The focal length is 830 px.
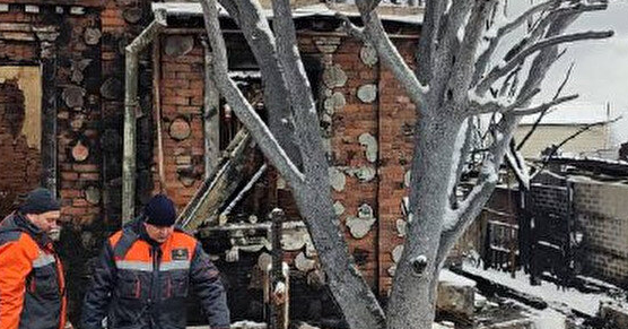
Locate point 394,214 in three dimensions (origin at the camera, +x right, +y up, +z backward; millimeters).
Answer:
(980, -602, -9968)

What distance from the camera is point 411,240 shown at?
7.19m

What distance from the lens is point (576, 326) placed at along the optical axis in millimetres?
10914

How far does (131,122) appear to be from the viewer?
9.56 metres

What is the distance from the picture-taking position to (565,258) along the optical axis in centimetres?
1593

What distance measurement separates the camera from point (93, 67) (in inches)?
383

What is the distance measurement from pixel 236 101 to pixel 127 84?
107 inches

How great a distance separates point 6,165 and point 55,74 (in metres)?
2.38

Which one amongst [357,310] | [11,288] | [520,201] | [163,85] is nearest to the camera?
[11,288]

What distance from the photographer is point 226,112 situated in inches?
400

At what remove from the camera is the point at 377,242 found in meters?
9.95

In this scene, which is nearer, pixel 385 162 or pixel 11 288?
pixel 11 288

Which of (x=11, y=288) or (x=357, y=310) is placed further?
(x=357, y=310)

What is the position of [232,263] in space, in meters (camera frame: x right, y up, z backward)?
(-0.95, -1.16, -9.67)

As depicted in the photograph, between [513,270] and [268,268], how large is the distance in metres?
12.6

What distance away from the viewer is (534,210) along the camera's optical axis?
17759mm

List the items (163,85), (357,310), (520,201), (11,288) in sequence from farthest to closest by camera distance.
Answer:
(520,201) > (163,85) > (357,310) > (11,288)

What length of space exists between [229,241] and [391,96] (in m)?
2.57

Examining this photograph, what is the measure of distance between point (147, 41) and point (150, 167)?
56.1 inches

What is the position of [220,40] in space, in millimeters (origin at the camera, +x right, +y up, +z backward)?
(-792, 1058, -7209)

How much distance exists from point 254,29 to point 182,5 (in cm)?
208

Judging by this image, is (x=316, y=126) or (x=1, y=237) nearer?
(x=1, y=237)

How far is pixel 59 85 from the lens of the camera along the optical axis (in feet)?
31.6
